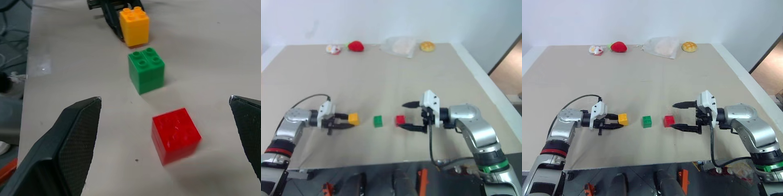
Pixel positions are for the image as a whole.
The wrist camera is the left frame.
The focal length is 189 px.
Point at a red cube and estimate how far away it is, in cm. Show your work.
Location: (175, 134)
Edge pixels: (166, 113), (184, 157)
Size in pixels = √((184 - 166)² + (157 - 113)²) = 48 px
True size ≈ 3.9 cm
Distance from the camera = focal length · true size / size in pixels = 189 · 3.9 / 48 = 15.4 cm
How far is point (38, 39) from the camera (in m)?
0.274
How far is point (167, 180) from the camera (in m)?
0.152
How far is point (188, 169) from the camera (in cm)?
15.7
